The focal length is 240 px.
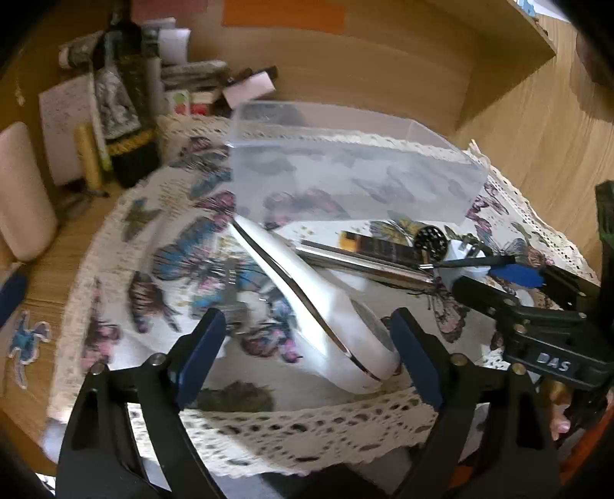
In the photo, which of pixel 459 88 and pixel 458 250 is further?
pixel 459 88

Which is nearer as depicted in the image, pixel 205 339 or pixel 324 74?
pixel 205 339

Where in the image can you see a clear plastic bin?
(345, 180)

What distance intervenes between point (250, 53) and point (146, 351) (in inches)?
16.92

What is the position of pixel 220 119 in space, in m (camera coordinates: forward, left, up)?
(0.277, 0.121, 0.177)

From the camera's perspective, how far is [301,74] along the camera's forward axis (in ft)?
1.10

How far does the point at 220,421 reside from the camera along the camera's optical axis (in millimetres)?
87

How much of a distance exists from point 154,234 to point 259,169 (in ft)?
0.34

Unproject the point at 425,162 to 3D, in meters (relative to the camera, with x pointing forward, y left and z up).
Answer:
(0.175, -0.102, 0.074)

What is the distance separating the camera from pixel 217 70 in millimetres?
227

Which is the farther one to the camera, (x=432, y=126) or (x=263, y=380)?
(x=432, y=126)

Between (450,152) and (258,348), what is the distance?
293 mm

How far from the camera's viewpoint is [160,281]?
0.457ft

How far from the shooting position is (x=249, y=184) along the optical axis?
16.7cm

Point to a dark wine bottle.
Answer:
[126, 100]

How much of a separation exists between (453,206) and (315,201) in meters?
0.16

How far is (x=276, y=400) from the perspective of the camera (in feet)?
0.33

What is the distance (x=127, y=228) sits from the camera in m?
0.17

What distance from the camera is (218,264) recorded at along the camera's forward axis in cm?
16.0
